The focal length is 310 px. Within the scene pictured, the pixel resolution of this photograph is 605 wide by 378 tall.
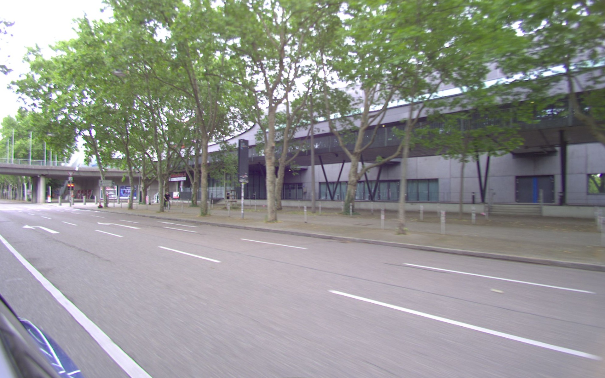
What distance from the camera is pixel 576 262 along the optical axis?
7415 mm

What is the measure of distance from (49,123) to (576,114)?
133 ft

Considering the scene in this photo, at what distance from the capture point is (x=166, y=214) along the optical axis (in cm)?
2474

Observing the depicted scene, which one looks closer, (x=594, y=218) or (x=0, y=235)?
(x=0, y=235)

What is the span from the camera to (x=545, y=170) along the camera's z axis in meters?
29.3

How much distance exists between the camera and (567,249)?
879 cm

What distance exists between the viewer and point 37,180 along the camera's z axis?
6387 cm

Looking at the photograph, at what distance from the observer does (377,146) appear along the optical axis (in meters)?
27.5

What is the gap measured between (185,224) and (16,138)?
75.6 m

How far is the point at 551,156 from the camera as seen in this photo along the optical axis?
95.1 feet

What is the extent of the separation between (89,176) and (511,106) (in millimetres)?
68952

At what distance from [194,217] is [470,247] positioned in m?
16.9

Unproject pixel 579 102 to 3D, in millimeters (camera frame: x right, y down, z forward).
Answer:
(13954, -4105, 15550)

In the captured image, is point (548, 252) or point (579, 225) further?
point (579, 225)

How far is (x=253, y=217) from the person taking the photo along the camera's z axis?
20.9 m

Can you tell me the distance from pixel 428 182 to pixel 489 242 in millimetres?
28292

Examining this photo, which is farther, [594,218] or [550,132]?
[550,132]

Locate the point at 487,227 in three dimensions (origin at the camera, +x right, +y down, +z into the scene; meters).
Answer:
(8.42, 1.70, 13.98)

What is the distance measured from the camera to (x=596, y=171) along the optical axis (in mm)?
26869

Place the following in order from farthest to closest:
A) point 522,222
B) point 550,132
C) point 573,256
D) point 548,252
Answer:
point 550,132, point 522,222, point 548,252, point 573,256

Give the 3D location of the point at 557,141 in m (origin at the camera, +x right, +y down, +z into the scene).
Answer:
(20.00, -3.49, 24.23)

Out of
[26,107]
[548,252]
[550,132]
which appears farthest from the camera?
[26,107]

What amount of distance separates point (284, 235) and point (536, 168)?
28574 mm
